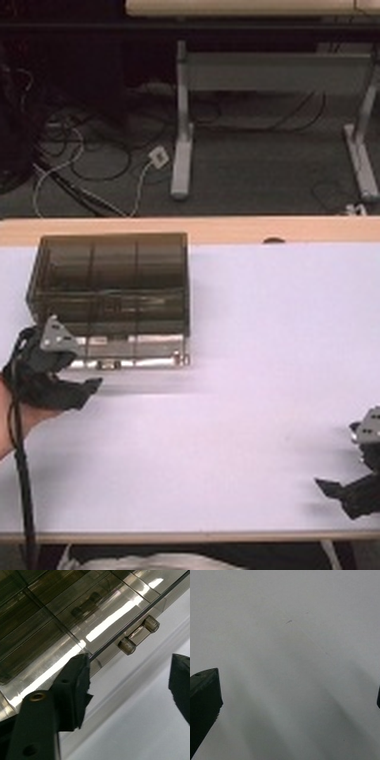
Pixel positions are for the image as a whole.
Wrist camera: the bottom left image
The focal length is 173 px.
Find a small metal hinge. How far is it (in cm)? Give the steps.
Location: (139, 634)
Endpoints: (122, 650), (155, 619)
Apparent size = sqrt((155 - 122)^2 + (650 - 619)^2) = 45 px
Physical size: about 3.4 cm
Depth = focal length * physical size / apparent size = 173 * 3.4 / 45 = 13.1 cm
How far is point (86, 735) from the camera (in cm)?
15.4
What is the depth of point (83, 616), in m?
0.189
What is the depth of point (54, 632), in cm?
18.2
